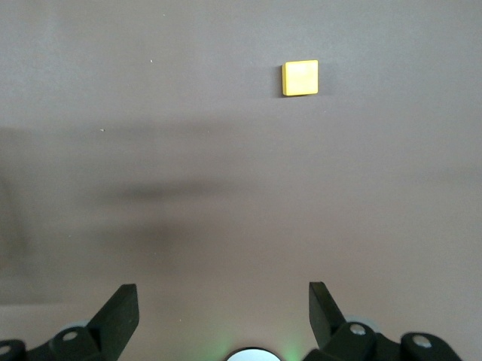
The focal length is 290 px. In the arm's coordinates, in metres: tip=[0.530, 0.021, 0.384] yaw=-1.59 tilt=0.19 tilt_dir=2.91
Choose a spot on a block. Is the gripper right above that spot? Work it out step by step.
Block: pixel (300, 74)
Spot straight below the gripper: (243, 151)
Offset right in the picture: about 0.092 m
Offset up in the picture: about 0.132 m
Picture right, in the arm's axes = (cos(yaw), sin(yaw)) = (cos(-1.59), sin(-1.59)) = (-0.019, -1.000)
Picture up, in the arm's axes = (-sin(yaw), cos(yaw)) = (1.000, -0.019)
Move = offset right * picture right + offset up * picture up = 0.092 * (-0.019, -1.000) + 0.132 * (1.000, -0.019) = (0.130, -0.095) m
New position = tip + move = (0.530, 0.021) + (0.130, -0.095) = (0.660, -0.074) m
Length of the move = sqrt(0.130^2 + (-0.095)^2) = 0.161 m
Lined up (within 0.02 m)? 0.161 >= 0.02, so no
